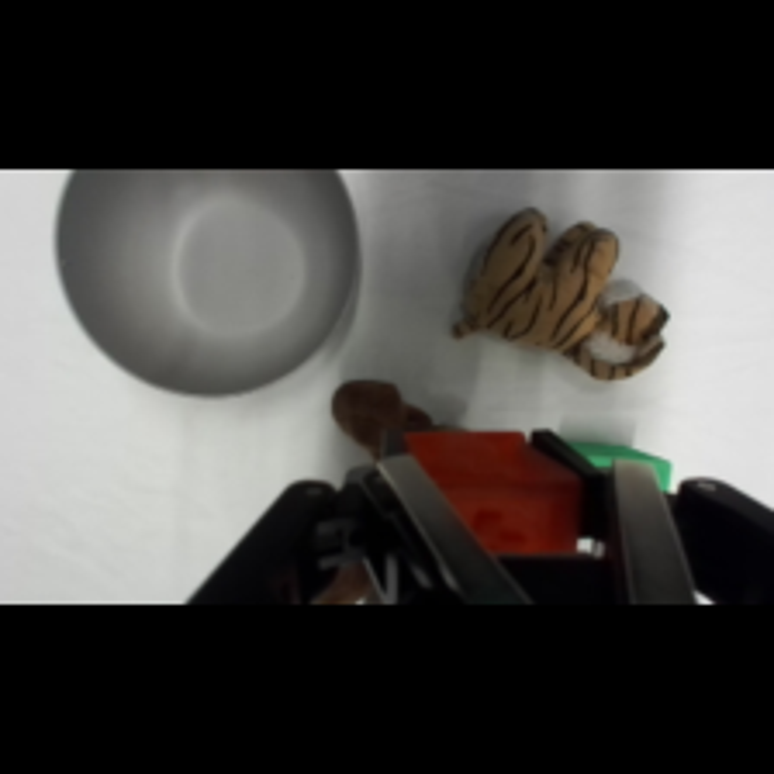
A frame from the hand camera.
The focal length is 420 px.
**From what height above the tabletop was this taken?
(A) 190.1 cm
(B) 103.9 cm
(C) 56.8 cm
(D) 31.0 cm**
D

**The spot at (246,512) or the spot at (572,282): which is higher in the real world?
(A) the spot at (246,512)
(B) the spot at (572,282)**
B

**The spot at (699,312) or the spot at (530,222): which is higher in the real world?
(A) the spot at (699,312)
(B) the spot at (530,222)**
B

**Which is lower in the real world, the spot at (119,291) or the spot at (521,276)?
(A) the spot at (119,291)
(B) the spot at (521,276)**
A

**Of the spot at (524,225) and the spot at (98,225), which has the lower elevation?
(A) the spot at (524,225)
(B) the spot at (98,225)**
B

